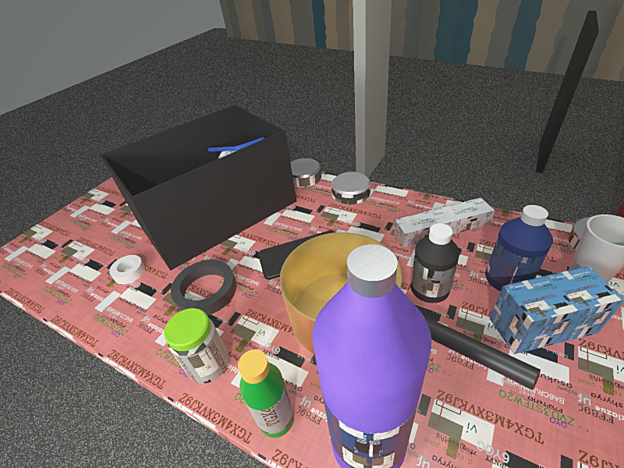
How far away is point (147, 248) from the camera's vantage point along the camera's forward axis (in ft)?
2.36

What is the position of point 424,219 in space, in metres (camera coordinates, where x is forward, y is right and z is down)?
(0.646, 0.207, -0.027)

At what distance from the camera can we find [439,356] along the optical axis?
487 mm

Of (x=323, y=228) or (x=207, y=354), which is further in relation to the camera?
(x=323, y=228)

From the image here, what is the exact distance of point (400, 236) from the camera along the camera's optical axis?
25.54 inches

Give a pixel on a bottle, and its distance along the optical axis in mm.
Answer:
[519, 248], 491 mm

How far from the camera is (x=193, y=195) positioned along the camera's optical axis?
618 mm

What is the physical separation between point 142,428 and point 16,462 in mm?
391

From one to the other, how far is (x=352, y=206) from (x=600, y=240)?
41.8 centimetres

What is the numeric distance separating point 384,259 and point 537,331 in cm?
35.5

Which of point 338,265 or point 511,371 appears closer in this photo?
point 511,371

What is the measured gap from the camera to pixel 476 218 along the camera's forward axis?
0.65 m

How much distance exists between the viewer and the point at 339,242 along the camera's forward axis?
0.57m

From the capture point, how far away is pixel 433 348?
49.8cm

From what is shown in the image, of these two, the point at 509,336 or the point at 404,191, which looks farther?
the point at 404,191

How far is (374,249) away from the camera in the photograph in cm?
21.9

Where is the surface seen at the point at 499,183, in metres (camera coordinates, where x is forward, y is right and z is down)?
(1.925, 1.028, -0.276)

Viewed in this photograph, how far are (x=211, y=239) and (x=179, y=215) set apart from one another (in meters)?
0.09
